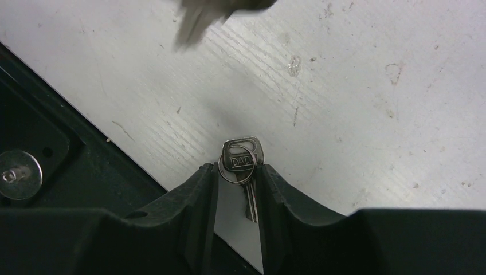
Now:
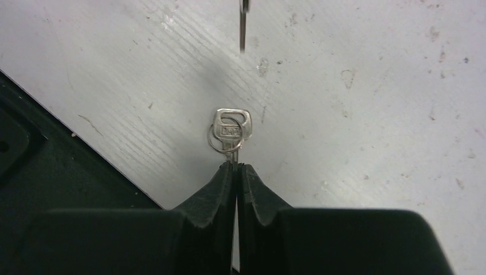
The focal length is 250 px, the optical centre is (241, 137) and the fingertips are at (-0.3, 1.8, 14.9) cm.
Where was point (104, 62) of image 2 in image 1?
[133, 68]
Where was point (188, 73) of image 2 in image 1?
[216, 75]
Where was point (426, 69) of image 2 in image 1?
out of view
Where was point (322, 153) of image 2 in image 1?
[363, 158]
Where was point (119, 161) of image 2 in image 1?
[150, 165]
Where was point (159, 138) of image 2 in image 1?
[187, 143]
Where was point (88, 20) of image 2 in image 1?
[118, 28]
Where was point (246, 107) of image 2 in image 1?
[277, 109]
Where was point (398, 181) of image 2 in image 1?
[458, 190]
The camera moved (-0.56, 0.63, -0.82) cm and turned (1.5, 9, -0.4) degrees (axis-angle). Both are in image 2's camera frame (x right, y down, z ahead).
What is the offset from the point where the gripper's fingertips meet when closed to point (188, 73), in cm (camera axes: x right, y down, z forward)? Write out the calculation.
Same point in image 1: (216, 75)
Lens distortion: small
With the camera's turn undone = (216, 75) rotated by (-1.5, -9, 0.4) degrees = (176, 80)
Shift in x = 176 - 188 = -12 px
Pixels from centre = 176 - 241 = -65 px
Depth = (focal length · move right - pixels from centre · move ahead) / shift = (250 · (-0.56) - (-65) · (-0.82)) / (-12) = (-140 - 53.3) / (-12) = -193.3 / (-12) = 16.1 cm
Right of the camera = (x - centre x) · depth / focal length = (188 - 241) · 16.1 / 250 = -3.4 cm
Down from the camera = (y - centre y) · depth / focal length = (73 - 137) · 16.1 / 250 = -4.1 cm
Offset = (right, down, depth) - fingertips = (-3.4, -4.1, 16.1) - (-0.3, 1.8, 14.9) = (-3.1, -5.9, 1.2) cm
Between the fingers? no
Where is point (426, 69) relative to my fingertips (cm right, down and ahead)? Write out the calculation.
Same point in image 1: out of view, so can't triangulate
Estimated depth ≈ 17.6 cm
Right of the camera ≈ 13.3 cm
Down from the camera ≈ -4.9 cm
Offset = (right, down, depth) - fingertips = (13.3, -4.9, 17.6) - (-0.3, 1.8, 14.9) = (13.6, -6.7, 2.7) cm
Between the fingers? no
